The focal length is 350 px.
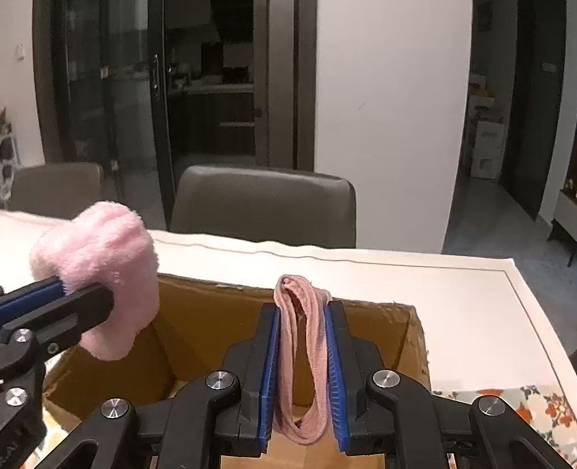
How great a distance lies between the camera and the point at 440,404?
70mm

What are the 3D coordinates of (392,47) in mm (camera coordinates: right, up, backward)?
(378, 683, -1105)

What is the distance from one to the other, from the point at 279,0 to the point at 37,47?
136.1 centimetres

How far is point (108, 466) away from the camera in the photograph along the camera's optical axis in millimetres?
48

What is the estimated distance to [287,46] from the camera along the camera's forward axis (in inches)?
50.67

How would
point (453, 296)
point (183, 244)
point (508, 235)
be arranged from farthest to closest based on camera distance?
point (508, 235) > point (183, 244) > point (453, 296)

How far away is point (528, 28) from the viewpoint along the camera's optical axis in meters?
2.138

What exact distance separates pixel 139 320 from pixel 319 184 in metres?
0.503

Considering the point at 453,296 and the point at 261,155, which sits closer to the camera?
the point at 453,296

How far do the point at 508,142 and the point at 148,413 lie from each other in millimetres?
3536

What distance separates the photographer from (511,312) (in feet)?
1.420

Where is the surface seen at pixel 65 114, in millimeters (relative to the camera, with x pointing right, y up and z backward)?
(-1277, 664, -1602)

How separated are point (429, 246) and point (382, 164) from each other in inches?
17.19

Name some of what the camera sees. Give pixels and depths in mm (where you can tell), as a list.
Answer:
- box (204, 329): 290 mm
- dusty-pink ribbed cloth band (304, 357)

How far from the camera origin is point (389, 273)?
0.538 m

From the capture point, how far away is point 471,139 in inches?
119.17

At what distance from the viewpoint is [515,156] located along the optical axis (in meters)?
2.687

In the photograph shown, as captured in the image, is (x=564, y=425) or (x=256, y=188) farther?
(x=256, y=188)
